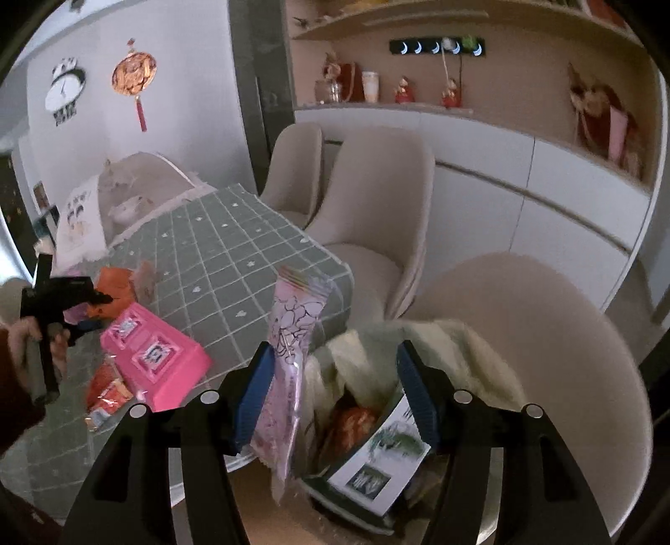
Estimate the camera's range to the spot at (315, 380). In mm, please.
~201 mm

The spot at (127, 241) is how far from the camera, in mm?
~544 mm

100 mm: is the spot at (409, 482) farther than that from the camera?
yes

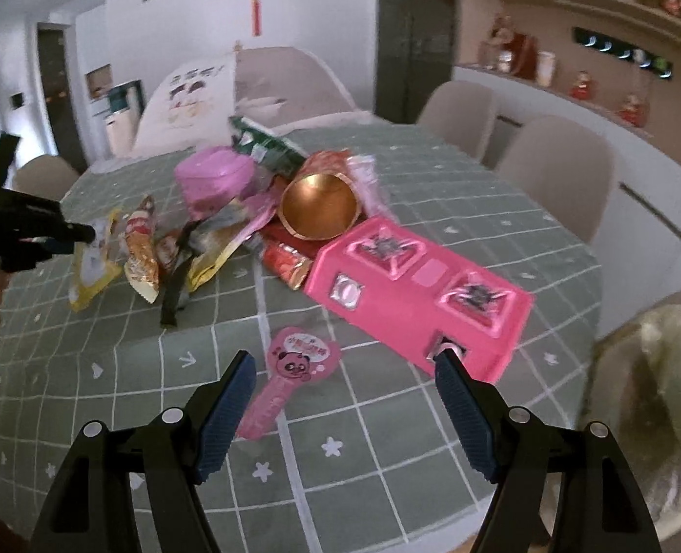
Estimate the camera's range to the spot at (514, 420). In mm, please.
~68 mm

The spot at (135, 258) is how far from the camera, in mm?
~235 mm

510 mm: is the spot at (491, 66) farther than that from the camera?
yes

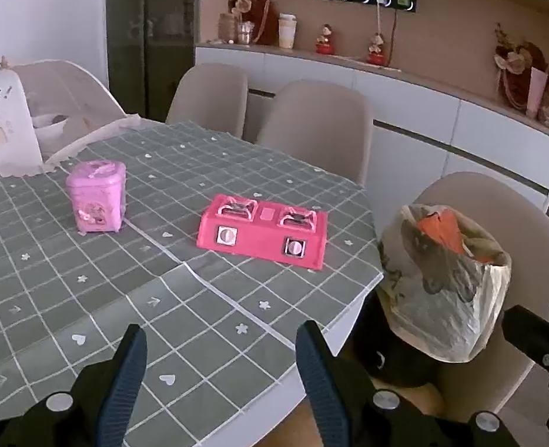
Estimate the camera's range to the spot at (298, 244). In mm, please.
~482 mm

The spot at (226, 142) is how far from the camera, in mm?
~880 mm

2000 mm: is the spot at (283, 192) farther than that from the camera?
no

